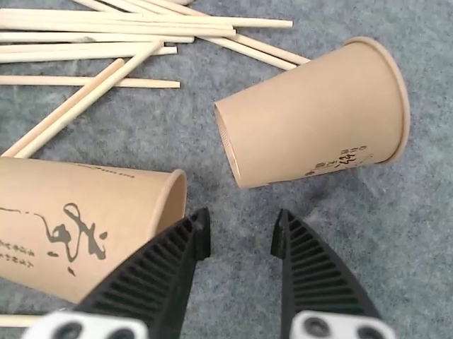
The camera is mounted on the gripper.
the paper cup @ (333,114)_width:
5.9 cm
